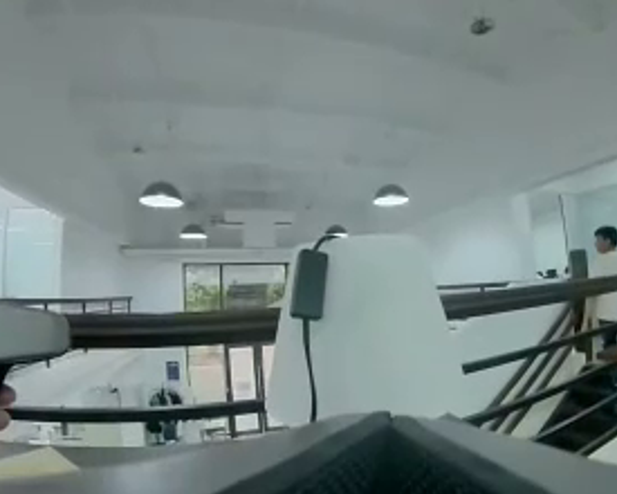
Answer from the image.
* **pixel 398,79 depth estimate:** 3717 millimetres
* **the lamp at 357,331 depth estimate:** 287 millimetres
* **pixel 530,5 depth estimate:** 2309 millimetres
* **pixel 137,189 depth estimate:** 6401 millimetres
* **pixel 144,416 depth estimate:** 750 millimetres
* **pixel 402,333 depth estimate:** 291 millimetres
